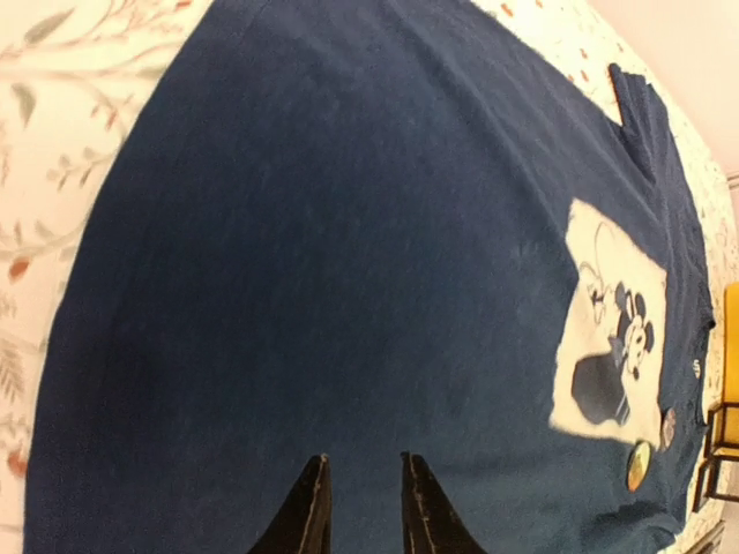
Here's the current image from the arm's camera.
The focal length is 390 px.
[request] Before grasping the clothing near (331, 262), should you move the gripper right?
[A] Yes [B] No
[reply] [B] No
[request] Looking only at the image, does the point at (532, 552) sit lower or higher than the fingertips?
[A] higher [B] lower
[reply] [B] lower
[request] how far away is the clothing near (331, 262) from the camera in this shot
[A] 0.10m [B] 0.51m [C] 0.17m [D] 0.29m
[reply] [C] 0.17m
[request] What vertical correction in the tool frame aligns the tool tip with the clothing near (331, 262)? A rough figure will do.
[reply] Up 0.02m.
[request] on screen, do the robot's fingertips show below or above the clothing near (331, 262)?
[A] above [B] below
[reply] [B] below
